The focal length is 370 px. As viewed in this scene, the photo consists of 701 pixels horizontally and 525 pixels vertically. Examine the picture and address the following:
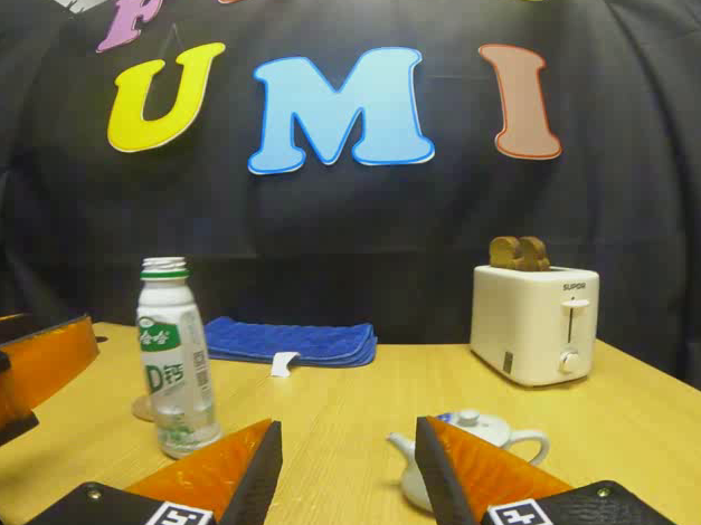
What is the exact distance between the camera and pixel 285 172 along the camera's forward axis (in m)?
0.64

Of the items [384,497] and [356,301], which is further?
[356,301]

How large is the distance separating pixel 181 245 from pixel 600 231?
84.8 centimetres

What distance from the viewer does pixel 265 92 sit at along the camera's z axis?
0.65 metres

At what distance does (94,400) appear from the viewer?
32.5 cm

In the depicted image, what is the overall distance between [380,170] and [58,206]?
2.626 ft

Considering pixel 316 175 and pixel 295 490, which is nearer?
pixel 295 490

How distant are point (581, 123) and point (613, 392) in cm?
59.9

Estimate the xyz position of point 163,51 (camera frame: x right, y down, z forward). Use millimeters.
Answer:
(-488, -644, 694)

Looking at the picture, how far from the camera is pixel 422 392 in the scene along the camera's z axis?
40.1 centimetres

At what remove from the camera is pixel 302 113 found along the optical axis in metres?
0.64

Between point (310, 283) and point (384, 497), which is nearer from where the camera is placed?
point (384, 497)

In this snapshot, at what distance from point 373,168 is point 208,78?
1.519 ft

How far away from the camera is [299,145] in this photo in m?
0.64

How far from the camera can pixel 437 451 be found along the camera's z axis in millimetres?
108

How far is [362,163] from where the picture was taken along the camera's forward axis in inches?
24.62

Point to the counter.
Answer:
(683, 464)

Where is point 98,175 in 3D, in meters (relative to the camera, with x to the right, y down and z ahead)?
(-0.589, -0.238, 0.665)
